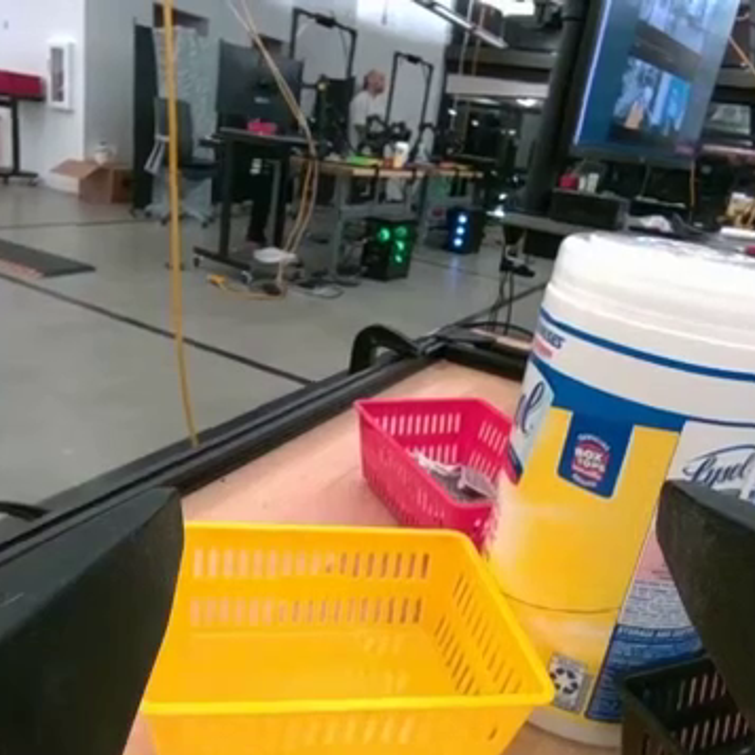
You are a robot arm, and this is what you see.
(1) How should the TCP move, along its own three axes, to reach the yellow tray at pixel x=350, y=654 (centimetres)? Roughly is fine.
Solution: 1 cm to the left, 18 cm down and 17 cm forward.
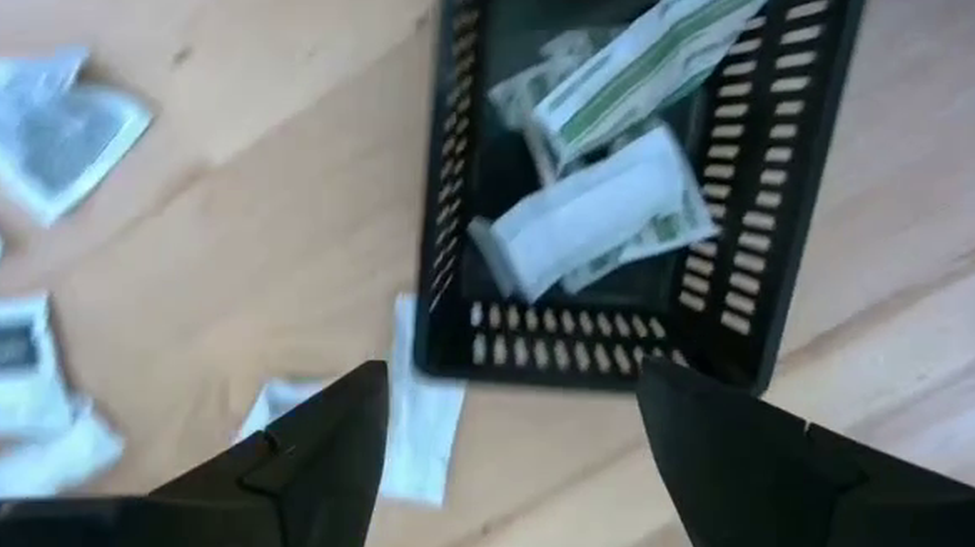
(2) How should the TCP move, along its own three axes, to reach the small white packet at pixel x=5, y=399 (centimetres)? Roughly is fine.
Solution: 18 cm to the left, 6 cm down and 8 cm forward.
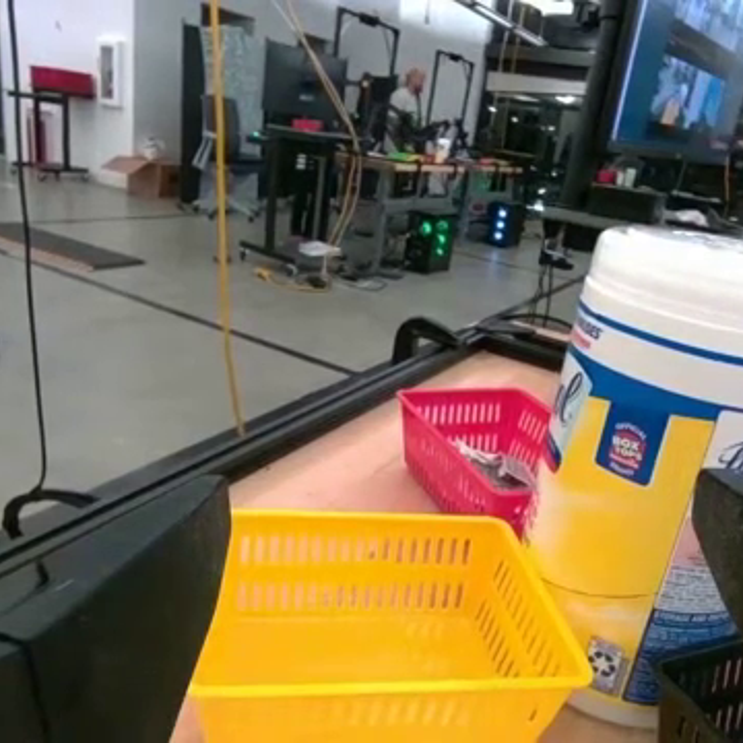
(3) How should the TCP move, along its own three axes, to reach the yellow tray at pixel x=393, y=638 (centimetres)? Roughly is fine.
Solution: 1 cm to the left, 18 cm down and 17 cm forward.
